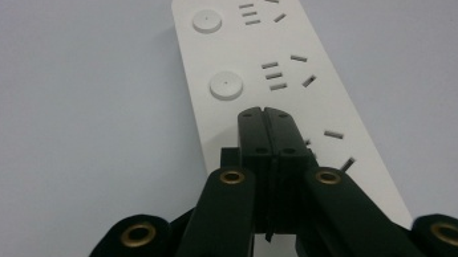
### Before the grasp: does the round button at pixel (207, 20) fit within a 33 mm grip aperture?
yes

### Find the distance between the round button at pixel (207, 20) and the camera.
148 mm

